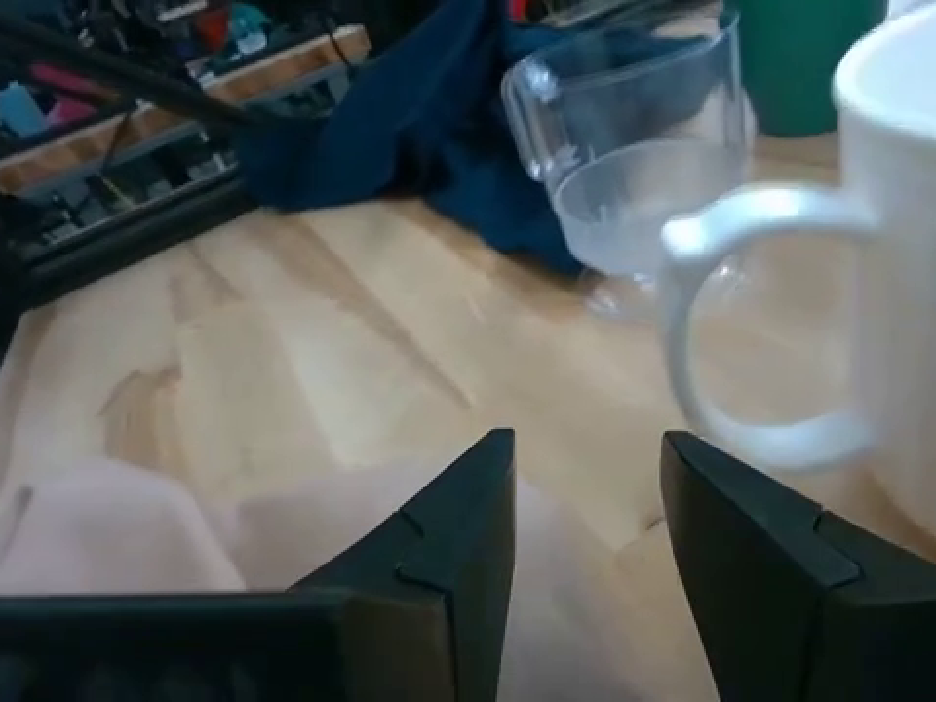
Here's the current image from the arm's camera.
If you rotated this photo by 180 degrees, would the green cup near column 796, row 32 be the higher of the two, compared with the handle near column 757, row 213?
No.
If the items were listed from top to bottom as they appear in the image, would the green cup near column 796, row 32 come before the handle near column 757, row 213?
Yes.
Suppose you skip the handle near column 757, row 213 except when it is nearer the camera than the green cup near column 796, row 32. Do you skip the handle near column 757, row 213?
No.
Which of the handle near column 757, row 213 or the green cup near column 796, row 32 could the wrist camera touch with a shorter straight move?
The handle.
